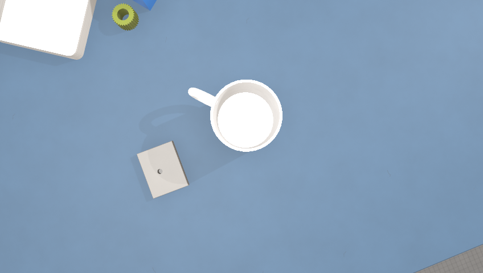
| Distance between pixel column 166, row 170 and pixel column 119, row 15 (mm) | 213 |
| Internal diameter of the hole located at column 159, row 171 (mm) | 7 |
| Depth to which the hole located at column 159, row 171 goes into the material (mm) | 9 |
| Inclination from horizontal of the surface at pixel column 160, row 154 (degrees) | 0 |
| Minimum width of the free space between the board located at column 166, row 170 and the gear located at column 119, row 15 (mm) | 159 |
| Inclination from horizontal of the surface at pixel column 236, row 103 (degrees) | 0 |
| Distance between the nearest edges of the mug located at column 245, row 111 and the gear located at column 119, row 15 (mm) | 122 |
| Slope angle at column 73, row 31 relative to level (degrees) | 0 |
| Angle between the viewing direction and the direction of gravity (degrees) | 1 |
